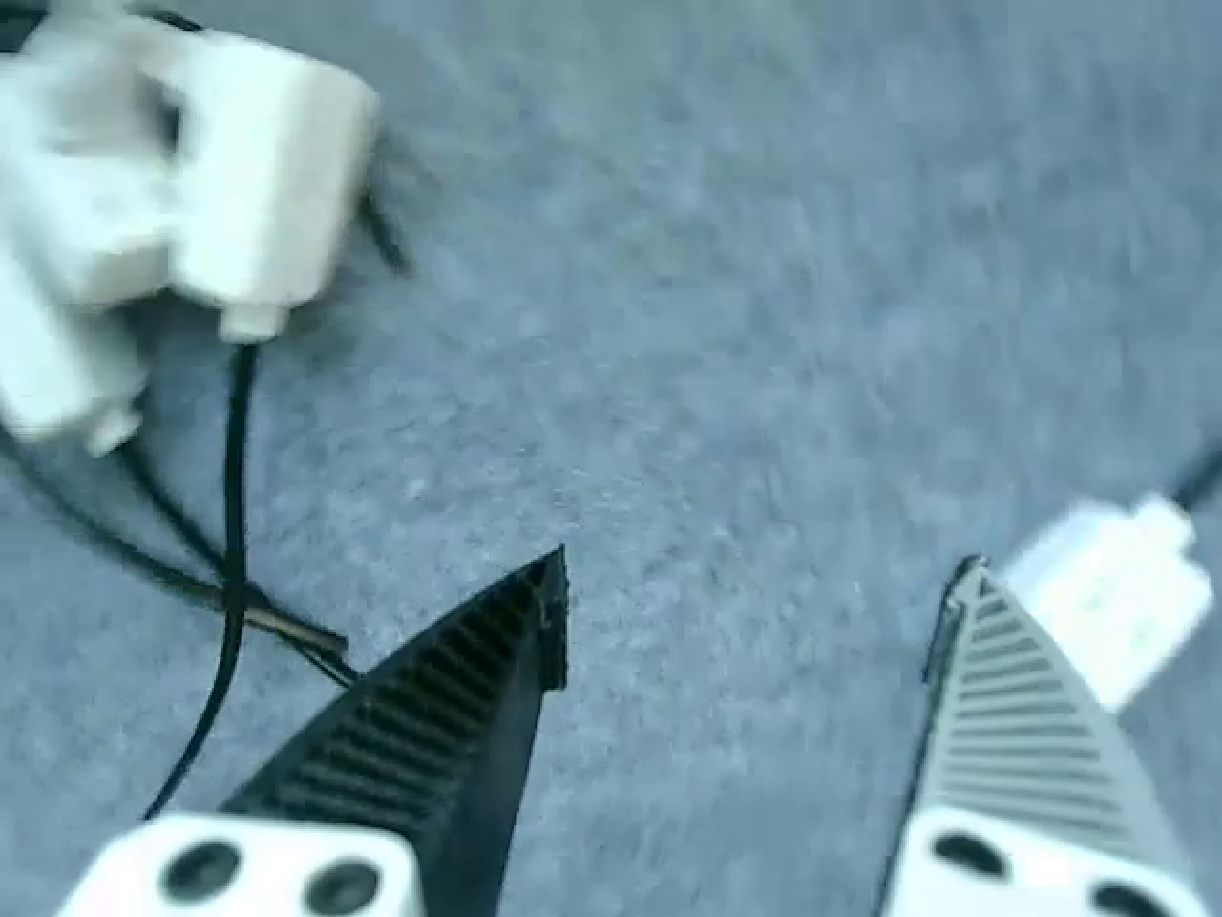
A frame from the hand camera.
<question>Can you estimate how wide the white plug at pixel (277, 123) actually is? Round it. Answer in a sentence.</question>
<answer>Width-wise, the white plug at pixel (277, 123) comes in at 4 cm.</answer>
